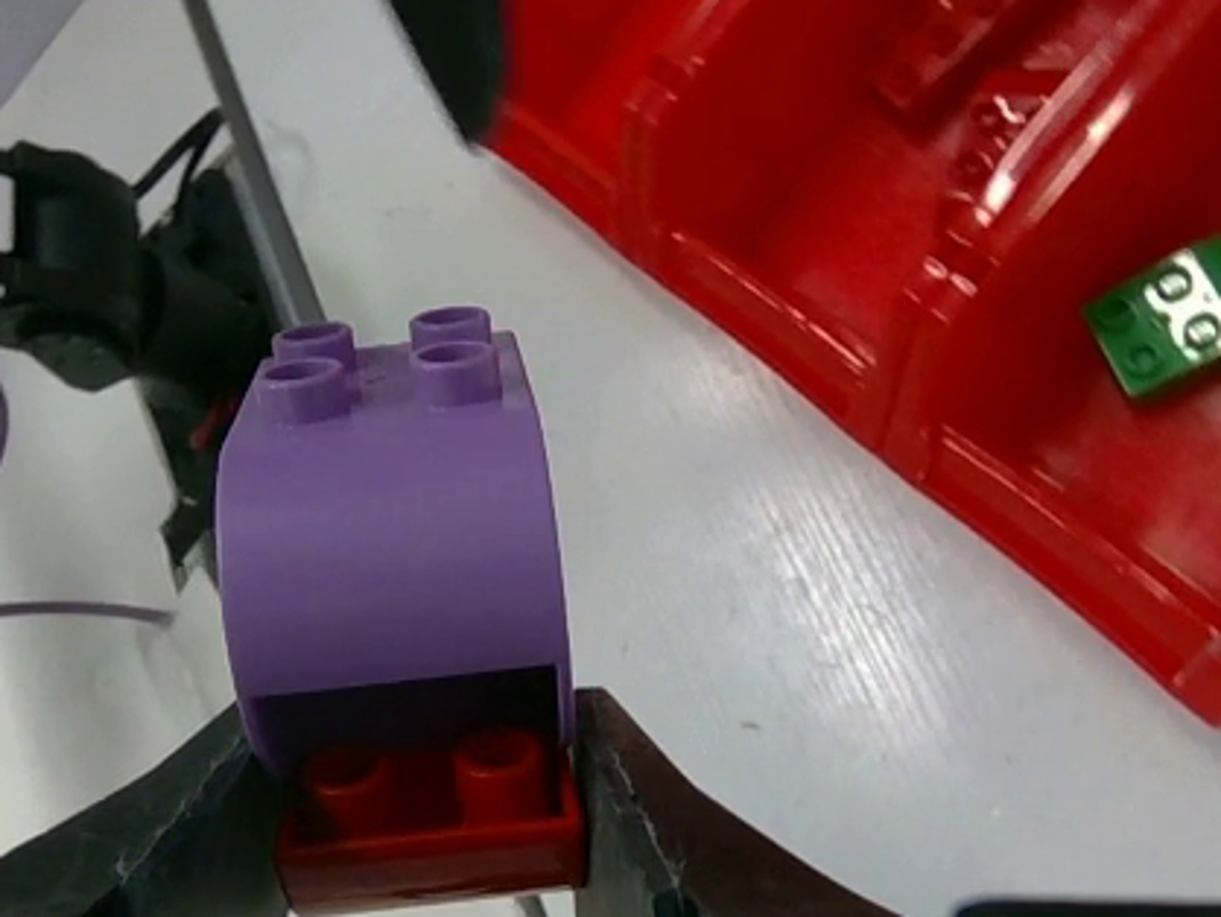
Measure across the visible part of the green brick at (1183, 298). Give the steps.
Actual size ≈ 3.3 cm
Endpoints: (1166, 261), (1216, 367)
Apparent size = sqrt((1216 - 1166)^2 + (367 - 261)^2) = 117 px
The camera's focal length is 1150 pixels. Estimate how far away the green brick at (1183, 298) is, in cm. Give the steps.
Depth = focal length * actual size / apparent size = 1150 * 3.3 / 117 = 32.4 cm
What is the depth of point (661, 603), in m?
0.430
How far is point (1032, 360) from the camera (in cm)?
33.6
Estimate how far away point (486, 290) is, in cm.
50.2
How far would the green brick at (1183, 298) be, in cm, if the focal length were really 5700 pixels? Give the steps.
Depth = focal length * actual size / apparent size = 5700 * 3.3 / 117 = 160.8 cm
